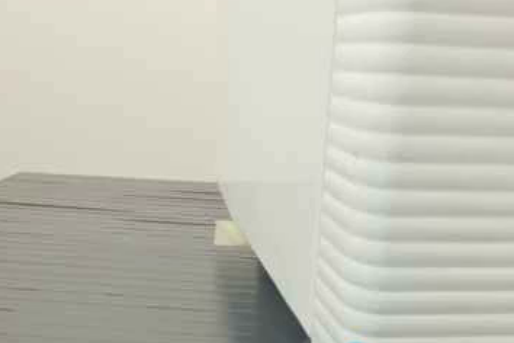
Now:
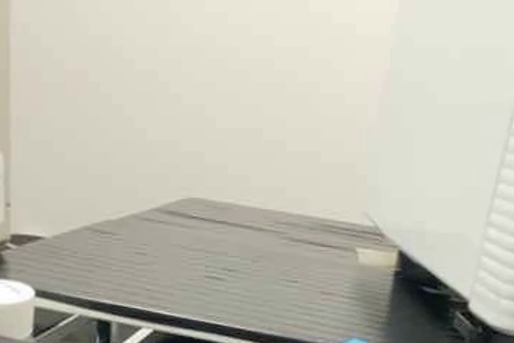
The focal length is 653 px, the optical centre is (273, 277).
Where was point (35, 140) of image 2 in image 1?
out of view
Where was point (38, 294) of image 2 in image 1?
out of view
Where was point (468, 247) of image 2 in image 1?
[305, 258]
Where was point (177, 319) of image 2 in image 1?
out of view
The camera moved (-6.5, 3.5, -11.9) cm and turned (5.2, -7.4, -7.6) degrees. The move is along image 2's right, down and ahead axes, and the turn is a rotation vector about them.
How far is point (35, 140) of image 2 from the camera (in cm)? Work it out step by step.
Same point in image 1: out of view, so can't triangulate
Estimated depth: about 120.4 cm
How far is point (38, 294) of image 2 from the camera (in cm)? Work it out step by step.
Same point in image 1: out of view, so can't triangulate
Estimated depth: about 41.7 cm
